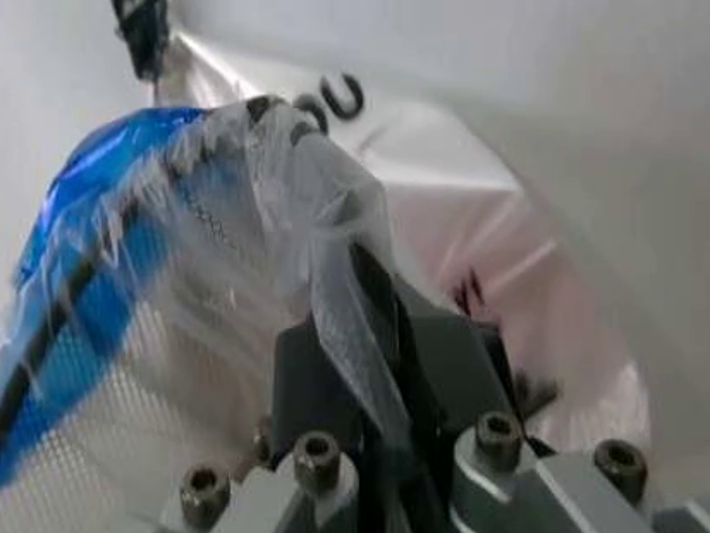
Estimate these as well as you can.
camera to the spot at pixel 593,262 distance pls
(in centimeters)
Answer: 39.5
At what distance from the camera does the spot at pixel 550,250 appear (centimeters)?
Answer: 34.7
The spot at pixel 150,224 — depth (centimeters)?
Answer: 17.4
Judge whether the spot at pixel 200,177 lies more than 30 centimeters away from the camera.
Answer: no
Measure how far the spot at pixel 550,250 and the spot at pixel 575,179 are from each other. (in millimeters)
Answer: 62
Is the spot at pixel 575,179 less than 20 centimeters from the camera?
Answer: no
